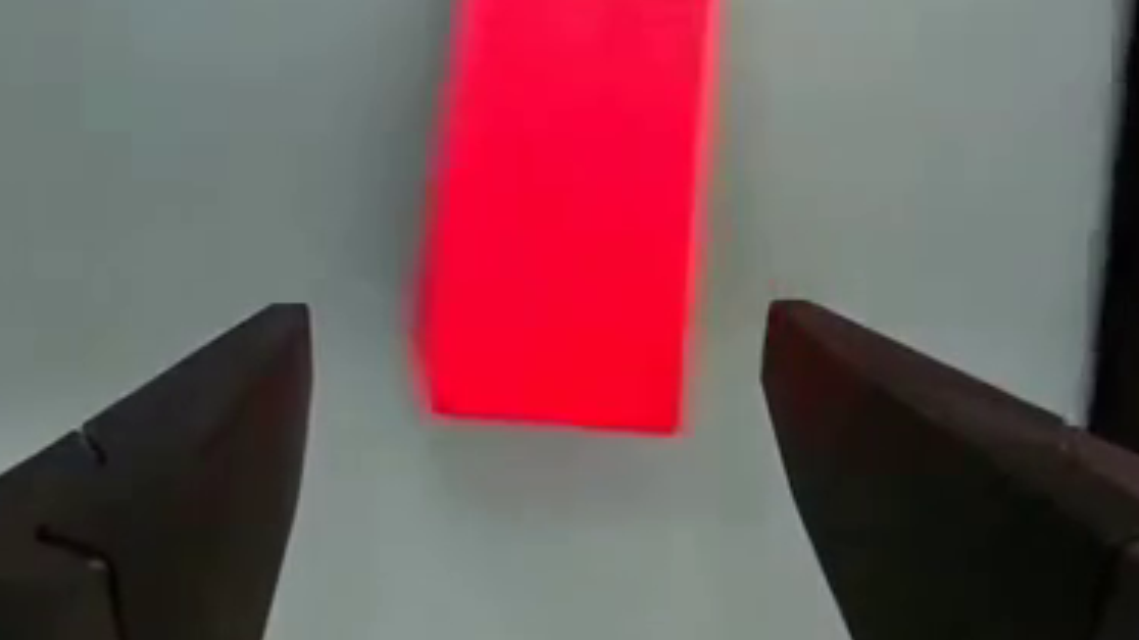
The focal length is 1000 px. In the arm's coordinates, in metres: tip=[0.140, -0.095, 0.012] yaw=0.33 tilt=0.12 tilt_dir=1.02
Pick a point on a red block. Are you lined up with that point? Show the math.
Red block: pixel (564, 145)
Where the gripper would land: (546, 303)
Error right in the image ~ 0.002 m
Error up in the image ~ 0.018 m
Image right, in the arm's axes = (cos(yaw), sin(yaw)) = (cos(0.33), sin(0.33)) = (0.946, 0.324)
Image up, in the arm's axes = (-sin(yaw), cos(yaw)) = (-0.324, 0.946)
Move = error right * image right + error up * image up = 0.002 * (0.946, 0.324) + 0.018 * (-0.324, 0.946) = (-0.004, 0.018) m
Target = tip + move = (0.140, -0.095) + (-0.004, 0.018) = (0.136, -0.077) m
Distance to move = sqrt((-0.004)**2 + 0.018**2) = 0.018 m
Lined up (within 0.02 m)? 0.018 < 0.02, so yes
